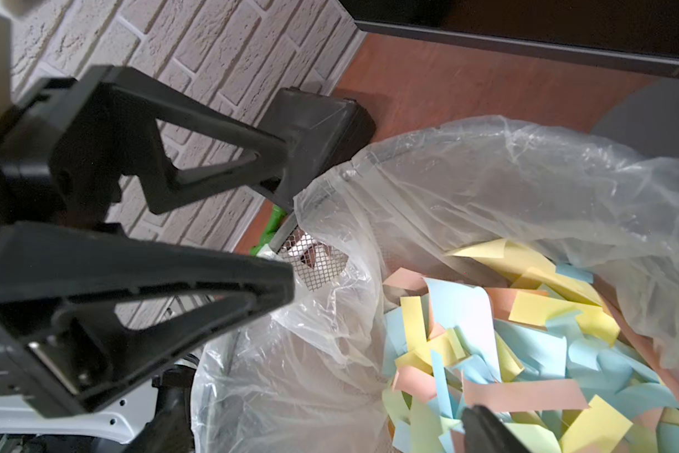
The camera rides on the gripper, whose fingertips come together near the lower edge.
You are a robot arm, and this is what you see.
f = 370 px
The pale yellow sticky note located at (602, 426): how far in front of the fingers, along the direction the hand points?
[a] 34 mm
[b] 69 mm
[b] 69 mm
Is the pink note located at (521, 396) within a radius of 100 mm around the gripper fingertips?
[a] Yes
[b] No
[b] No
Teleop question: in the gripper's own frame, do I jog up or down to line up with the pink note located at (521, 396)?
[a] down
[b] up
[a] down
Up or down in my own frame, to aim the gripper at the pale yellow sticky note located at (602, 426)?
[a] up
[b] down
[b] down
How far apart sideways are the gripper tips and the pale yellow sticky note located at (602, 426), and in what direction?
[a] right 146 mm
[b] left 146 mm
[a] right 146 mm
